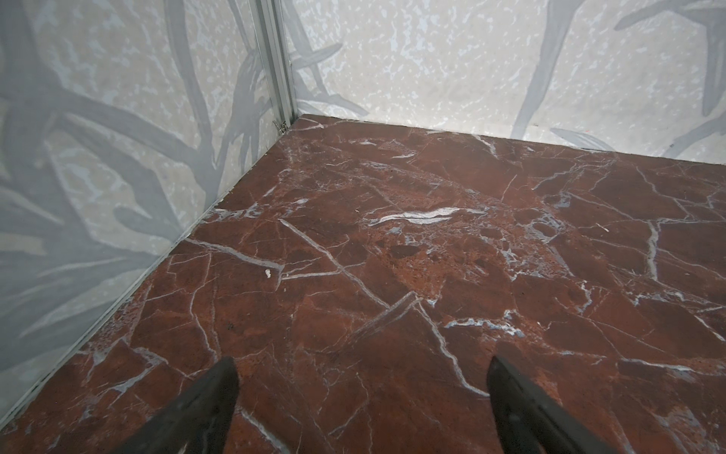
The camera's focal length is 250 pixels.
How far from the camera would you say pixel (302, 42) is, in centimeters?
39.9 centimeters
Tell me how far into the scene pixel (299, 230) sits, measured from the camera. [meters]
0.253 meters
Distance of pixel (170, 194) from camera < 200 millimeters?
No
